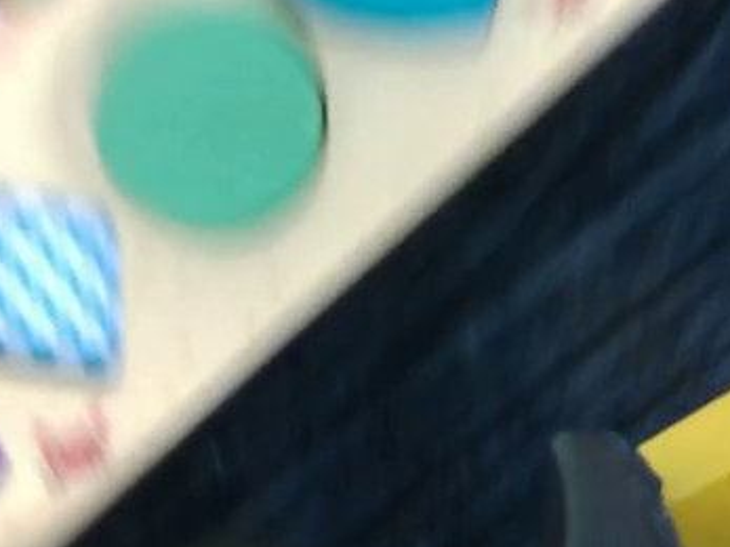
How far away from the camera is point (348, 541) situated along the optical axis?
20.6 centimetres

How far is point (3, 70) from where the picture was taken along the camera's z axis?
20.5 centimetres

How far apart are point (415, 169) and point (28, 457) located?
80mm

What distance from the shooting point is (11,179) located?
20.6 centimetres

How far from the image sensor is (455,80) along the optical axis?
196 mm

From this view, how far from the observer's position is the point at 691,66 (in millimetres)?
192

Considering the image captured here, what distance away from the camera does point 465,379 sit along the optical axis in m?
0.201

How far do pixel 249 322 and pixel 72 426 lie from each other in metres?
0.034

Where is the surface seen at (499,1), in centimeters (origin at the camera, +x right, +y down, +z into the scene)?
(2.0, -4.1, 19.2)

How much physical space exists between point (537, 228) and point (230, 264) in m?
0.049

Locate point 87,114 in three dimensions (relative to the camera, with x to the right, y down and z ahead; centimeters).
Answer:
(-4.5, -2.5, 20.4)

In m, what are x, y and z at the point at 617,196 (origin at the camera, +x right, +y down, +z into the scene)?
(0.038, -0.012, 0.195)

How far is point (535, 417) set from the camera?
0.657 ft

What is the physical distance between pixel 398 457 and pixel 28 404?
2.42 inches

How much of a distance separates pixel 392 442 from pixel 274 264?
34 millimetres

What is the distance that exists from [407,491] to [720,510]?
0.292 ft

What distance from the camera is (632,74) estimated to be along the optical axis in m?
0.192

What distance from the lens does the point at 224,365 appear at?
0.676 ft
